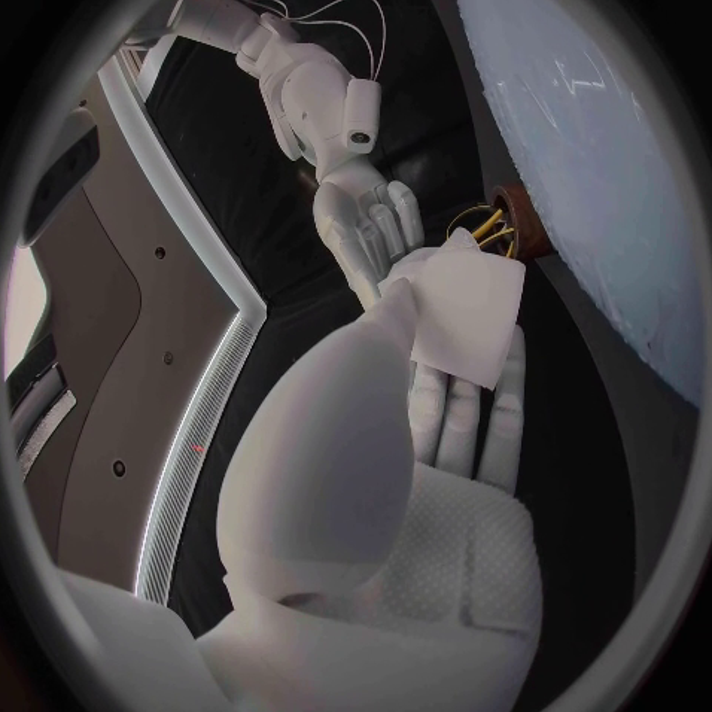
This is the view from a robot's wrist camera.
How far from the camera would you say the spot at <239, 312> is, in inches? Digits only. 52.0
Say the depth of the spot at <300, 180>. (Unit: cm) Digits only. 93.9
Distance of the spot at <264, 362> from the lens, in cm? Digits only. 120.4
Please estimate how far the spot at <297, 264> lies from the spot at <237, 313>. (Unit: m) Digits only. 0.526
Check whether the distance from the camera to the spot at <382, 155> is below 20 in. no
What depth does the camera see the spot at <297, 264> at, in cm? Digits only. 130.4
